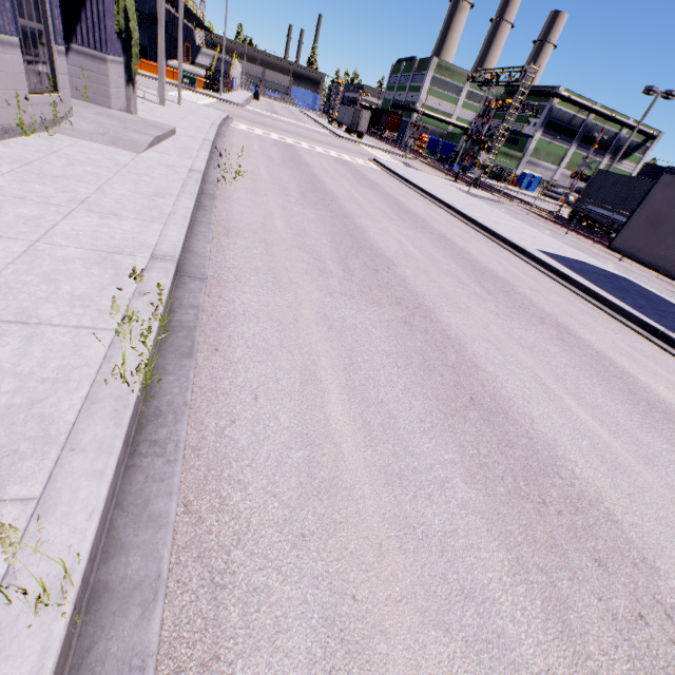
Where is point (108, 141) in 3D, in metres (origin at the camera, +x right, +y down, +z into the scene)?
(-5.95, -5.07, 8.75)

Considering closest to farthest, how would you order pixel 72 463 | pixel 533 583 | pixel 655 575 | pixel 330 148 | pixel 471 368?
pixel 72 463 < pixel 533 583 < pixel 655 575 < pixel 471 368 < pixel 330 148

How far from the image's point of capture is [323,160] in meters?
19.6

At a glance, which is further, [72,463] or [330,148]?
[330,148]

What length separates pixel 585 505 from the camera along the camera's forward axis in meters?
3.47

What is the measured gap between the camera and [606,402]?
17.6 feet

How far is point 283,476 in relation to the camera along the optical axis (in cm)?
281

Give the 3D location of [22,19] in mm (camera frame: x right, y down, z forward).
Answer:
(-6650, -6717, 7129)

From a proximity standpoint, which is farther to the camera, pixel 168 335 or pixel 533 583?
pixel 168 335

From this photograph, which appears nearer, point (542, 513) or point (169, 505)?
point (169, 505)

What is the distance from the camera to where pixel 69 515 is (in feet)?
6.35

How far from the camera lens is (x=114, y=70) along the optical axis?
37.4 feet

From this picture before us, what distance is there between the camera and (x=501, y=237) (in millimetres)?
13828

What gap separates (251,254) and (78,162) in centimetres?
432

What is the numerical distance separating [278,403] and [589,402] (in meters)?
4.83

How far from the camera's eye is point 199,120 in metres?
17.1

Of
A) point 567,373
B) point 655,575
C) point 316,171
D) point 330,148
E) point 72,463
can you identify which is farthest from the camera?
point 330,148

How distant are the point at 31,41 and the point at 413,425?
11338 mm

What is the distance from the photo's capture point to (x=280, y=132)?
26406mm

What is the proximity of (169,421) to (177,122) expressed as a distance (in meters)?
16.4

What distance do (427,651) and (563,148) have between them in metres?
78.2

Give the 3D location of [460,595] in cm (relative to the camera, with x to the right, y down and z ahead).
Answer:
(89, 186, 244)

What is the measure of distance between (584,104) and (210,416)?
249 feet
